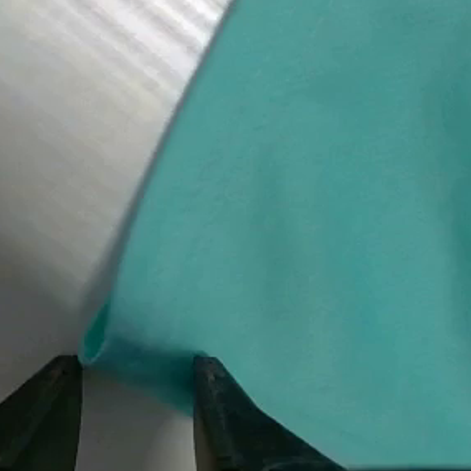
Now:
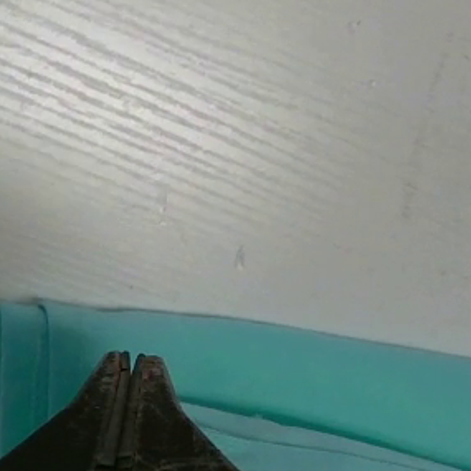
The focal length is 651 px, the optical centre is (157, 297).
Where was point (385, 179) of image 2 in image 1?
out of view
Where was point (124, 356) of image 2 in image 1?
on the gripper
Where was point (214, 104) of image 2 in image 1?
out of view
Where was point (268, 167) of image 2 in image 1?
out of view
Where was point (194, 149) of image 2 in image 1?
out of view
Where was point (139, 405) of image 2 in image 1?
on the gripper
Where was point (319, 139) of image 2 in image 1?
out of view
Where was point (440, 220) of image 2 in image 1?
out of view
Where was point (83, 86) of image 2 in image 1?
out of view
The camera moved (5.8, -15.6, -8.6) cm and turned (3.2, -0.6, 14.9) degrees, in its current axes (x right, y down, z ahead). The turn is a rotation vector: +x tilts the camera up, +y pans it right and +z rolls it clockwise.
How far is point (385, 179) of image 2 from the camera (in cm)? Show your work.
In image 1: out of view, so can't triangulate
Depth by eye ≈ 22.3 cm
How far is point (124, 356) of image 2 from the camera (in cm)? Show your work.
In image 1: it moves with the camera, so can't triangulate
Depth by eye ≈ 14.0 cm
